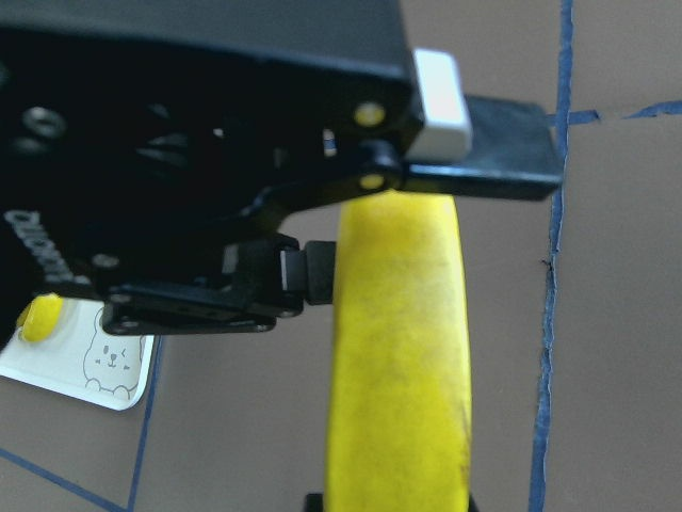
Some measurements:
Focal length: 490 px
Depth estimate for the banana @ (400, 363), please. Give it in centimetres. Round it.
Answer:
approximately 12 cm
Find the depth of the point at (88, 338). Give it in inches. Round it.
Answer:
approximately 24 in
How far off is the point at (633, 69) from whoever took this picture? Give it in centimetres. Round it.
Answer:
approximately 35 cm
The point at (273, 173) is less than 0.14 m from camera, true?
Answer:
yes
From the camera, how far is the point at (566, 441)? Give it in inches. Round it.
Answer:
approximately 13 in
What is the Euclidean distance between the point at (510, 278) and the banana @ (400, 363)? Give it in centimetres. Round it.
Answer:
approximately 27 cm
